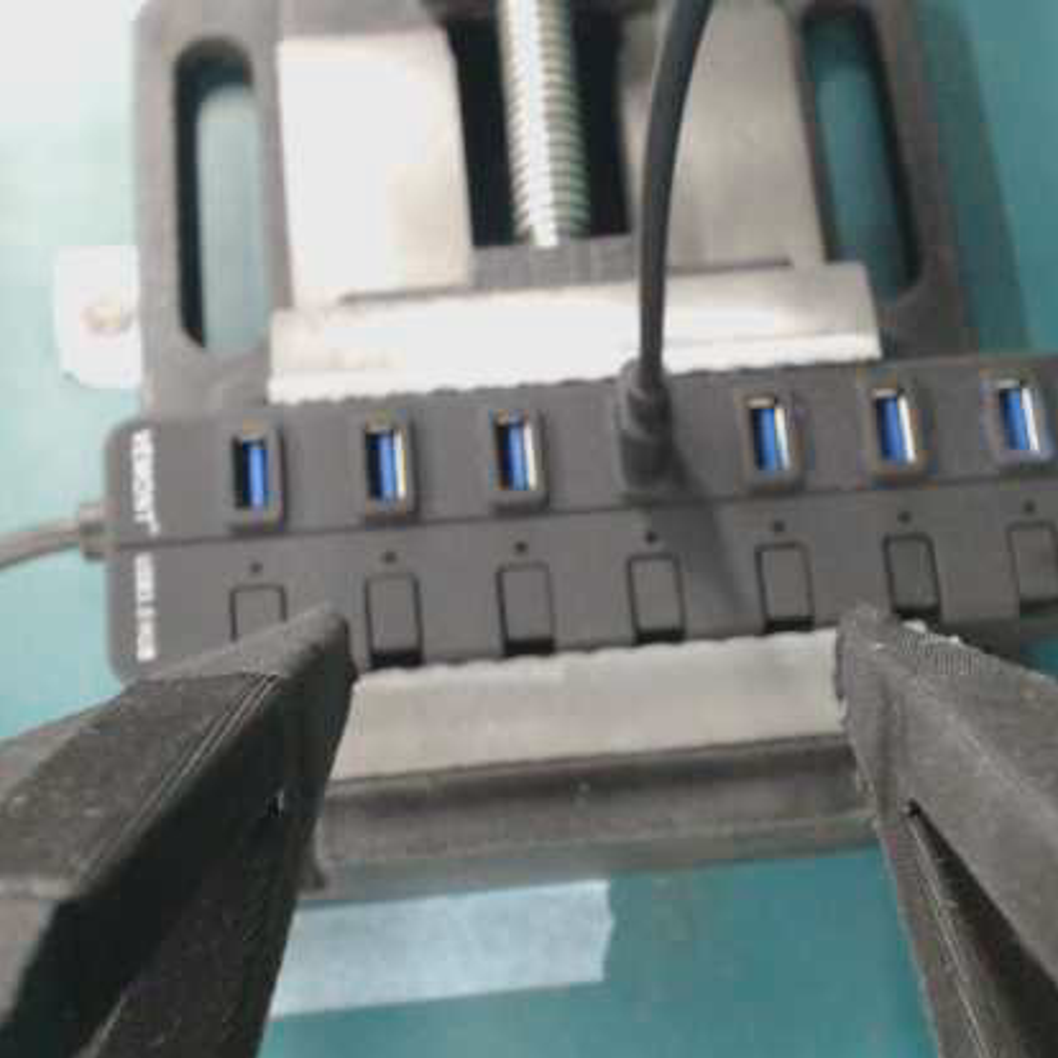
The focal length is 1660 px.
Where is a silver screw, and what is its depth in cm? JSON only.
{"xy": [563, 172], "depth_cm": 29.6}
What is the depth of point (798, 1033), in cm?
30.2
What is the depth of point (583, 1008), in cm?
30.2
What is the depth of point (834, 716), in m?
0.260
